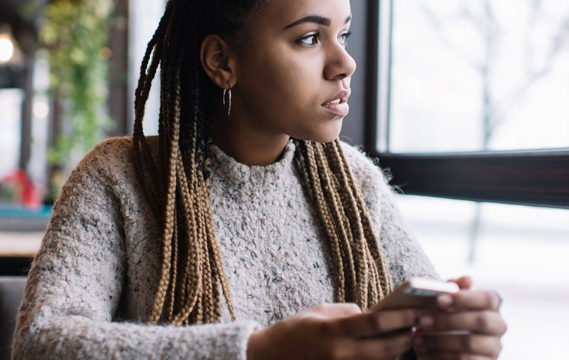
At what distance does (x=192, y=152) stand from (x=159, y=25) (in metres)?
0.24

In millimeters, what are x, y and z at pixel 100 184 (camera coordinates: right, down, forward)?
(-286, 7, 1086)

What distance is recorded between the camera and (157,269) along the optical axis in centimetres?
108

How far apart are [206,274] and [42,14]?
26.1ft

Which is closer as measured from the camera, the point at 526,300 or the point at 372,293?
the point at 372,293

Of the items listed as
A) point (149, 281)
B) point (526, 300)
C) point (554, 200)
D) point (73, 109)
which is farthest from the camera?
point (73, 109)

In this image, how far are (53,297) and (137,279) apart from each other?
181 mm

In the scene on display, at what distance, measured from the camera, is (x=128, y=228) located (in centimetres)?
108

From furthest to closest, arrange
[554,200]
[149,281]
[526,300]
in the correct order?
[526,300], [554,200], [149,281]

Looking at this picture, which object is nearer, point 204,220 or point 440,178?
point 204,220

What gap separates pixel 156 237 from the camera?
3.60ft

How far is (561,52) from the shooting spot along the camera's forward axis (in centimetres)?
148

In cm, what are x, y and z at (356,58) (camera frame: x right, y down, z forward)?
(21, -35, 210)

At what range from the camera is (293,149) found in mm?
1223

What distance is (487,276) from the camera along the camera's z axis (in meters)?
1.82

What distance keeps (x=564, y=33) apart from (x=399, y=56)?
2.09 feet

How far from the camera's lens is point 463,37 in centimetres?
180

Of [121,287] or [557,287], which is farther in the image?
[557,287]

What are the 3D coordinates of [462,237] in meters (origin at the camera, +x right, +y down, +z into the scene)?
(0.45, 0.14, 1.84)

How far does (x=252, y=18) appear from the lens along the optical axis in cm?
108

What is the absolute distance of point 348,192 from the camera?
1.22 meters

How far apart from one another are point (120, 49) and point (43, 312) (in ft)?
14.6

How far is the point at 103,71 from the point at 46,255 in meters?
4.21
